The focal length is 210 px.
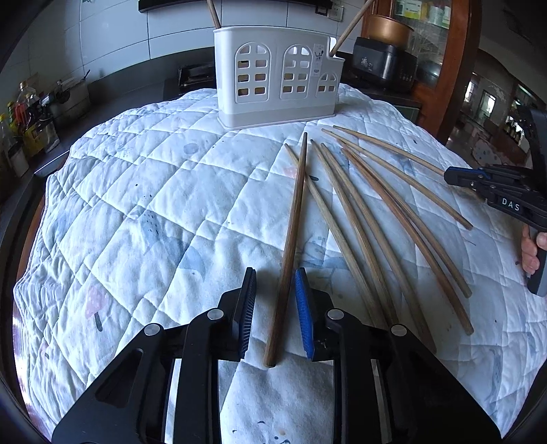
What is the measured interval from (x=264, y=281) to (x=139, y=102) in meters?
0.674

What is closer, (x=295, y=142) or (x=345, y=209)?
(x=345, y=209)

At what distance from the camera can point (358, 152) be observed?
0.248m

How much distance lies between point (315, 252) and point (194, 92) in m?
0.444

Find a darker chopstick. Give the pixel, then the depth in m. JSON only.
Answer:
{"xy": [291, 239], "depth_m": 0.146}

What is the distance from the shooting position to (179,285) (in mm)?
123

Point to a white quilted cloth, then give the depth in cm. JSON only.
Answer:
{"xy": [154, 191], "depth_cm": 18.0}

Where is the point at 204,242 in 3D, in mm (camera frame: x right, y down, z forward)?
(-52, 16, 146)

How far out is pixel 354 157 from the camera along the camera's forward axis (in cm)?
23.0

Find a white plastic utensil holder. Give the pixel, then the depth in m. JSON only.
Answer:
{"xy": [277, 73], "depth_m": 0.223}

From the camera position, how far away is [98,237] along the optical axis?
14.0cm

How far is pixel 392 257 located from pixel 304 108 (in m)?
0.247

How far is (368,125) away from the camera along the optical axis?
1.034ft

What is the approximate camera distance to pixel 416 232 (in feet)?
0.512

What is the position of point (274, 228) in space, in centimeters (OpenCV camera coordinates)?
(-0.1, 0.6, 15.8)

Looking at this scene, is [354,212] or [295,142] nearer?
[354,212]

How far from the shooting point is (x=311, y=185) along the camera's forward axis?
0.619 ft

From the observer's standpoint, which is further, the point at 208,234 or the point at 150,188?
the point at 150,188

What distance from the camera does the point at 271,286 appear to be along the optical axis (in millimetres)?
128

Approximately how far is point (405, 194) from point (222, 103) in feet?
0.827
